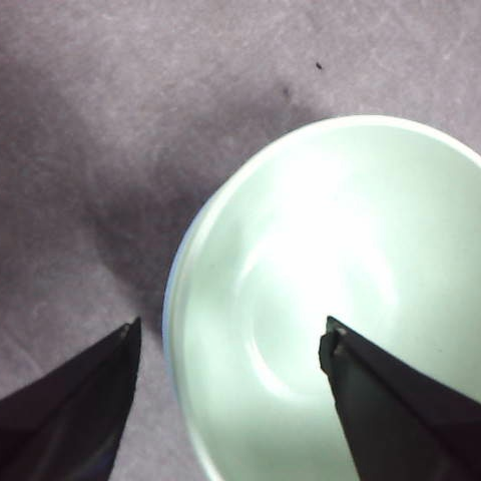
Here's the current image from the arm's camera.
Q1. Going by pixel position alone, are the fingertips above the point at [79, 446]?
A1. yes

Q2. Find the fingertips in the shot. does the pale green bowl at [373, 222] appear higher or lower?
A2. higher

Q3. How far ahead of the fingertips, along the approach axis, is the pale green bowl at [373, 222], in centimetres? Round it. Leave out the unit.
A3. 9

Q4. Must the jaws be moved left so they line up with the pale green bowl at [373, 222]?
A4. no

